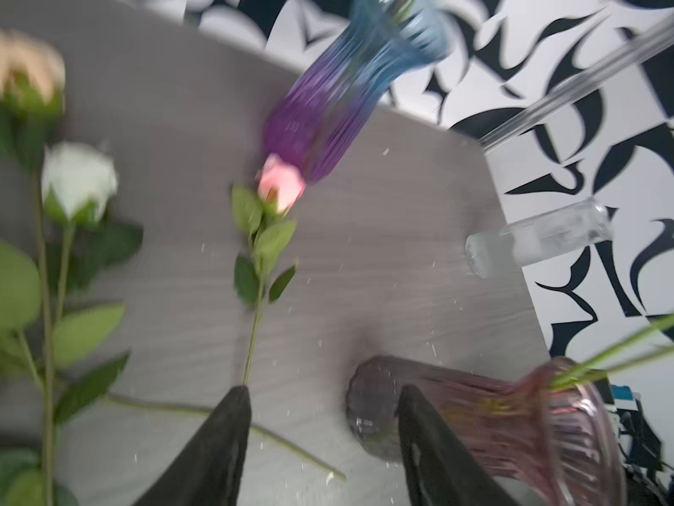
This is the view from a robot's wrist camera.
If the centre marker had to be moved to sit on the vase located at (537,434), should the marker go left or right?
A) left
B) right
B) right
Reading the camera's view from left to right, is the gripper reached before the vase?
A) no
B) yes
B) yes
